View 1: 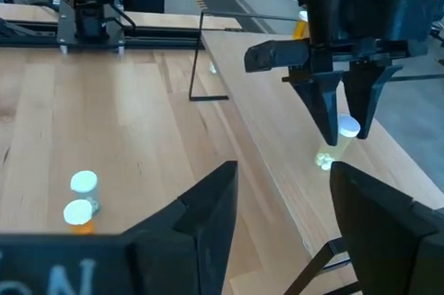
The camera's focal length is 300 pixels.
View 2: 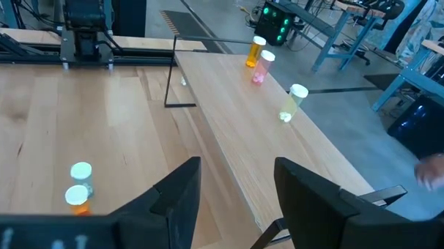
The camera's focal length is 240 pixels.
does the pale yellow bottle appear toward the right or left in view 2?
right
